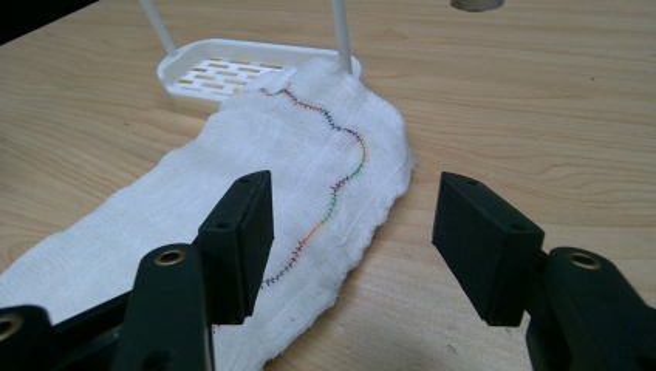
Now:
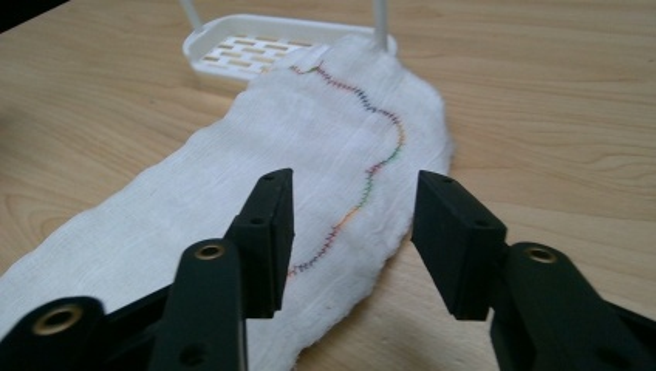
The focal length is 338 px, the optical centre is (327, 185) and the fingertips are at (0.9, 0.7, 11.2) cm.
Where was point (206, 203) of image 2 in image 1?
[176, 222]
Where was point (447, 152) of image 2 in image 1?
[408, 167]
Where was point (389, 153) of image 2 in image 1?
[352, 169]
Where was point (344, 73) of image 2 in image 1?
[310, 94]
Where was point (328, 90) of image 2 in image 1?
[295, 110]
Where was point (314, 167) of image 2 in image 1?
[282, 185]
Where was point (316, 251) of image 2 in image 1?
[283, 265]
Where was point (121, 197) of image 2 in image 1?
[92, 218]
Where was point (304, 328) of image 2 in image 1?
[269, 340]
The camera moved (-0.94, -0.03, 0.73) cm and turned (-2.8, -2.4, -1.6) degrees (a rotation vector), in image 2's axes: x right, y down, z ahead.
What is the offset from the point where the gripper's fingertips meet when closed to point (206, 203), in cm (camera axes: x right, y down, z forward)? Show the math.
Same point in image 1: (176, 222)
Lens distortion: small
With the camera's turn undone = (176, 222) rotated by (2.8, 2.4, 1.6) degrees = (192, 201)
Disparity in x = 192 − 206 = -14 px
Pixels from centre = 192 − 327 = -135 px
Depth = (focal length × move right − pixels from centre × move ahead) ÷ disparity = (338 × (-0.94) − (-135) × 0.73) ÷ (-14) = (-317.72 − (-98.55)) ÷ (-14) = -219.17 ÷ (-14) = 15.7 cm
Right of the camera = (x − centre x) × depth ÷ focal length = (206 − 327) × 15.7 ÷ 338 = -5.6 cm
Down from the camera = (y − centre y) × depth ÷ focal length = (203 − 185) × 15.7 ÷ 338 = 0.8 cm
Offset = (right, down, depth) − fingertips = (-5.6, 0.8, 15.7) − (0.9, 0.7, 11.2) = (-6.5, 0.1, 4.5) cm
Between the fingers? no
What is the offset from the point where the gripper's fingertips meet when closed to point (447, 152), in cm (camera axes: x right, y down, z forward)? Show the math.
Same point in image 1: (408, 167)
Lens distortion: small
With the camera's turn undone = (408, 167) rotated by (2.8, 2.4, 1.6) degrees = (424, 153)
Disparity in x = 424 − 447 = -23 px
Pixels from centre = 424 − 327 = 97 px
Depth = (focal length × move right − pixels from centre × move ahead) ÷ disparity = (338 × (-0.94) − 97 × 0.73) ÷ (-23) = (-317.72 − 70.81) ÷ (-23) = -388.53 ÷ (-23) = 16.9 cm
Right of the camera = (x − centre x) × depth ÷ focal length = (447 − 327) × 16.9 ÷ 338 = 6.0 cm
Down from the camera = (y − centre y) × depth ÷ focal length = (152 − 185) × 16.9 ÷ 338 = -1.6 cm
Offset = (right, down, depth) − fingertips = (6.0, -1.6, 16.9) − (0.9, 0.7, 11.2) = (5.1, -2.3, 5.7) cm
Between the fingers? no
